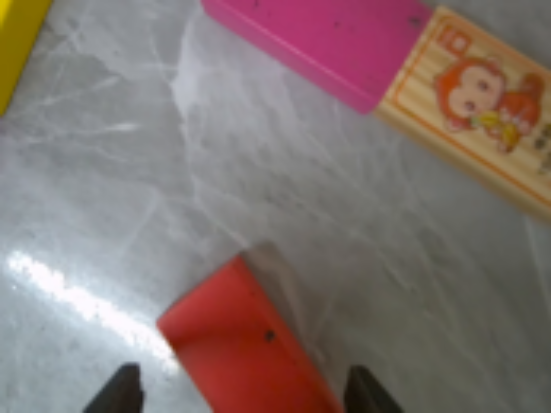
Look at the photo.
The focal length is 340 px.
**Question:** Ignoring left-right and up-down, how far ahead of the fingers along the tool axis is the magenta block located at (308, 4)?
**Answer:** 4.3 cm

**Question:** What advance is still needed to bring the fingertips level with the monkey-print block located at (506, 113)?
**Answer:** 2.7 cm

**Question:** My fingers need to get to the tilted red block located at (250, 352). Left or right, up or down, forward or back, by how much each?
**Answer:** 0.1 cm to the right / 0.8 cm up / 0.4 cm forward

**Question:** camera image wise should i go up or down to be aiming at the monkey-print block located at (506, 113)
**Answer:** up

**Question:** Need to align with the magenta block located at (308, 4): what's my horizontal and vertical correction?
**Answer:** 1.7 cm to the right / 9.0 cm up

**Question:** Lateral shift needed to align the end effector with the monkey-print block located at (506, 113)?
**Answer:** 6.9 cm to the right

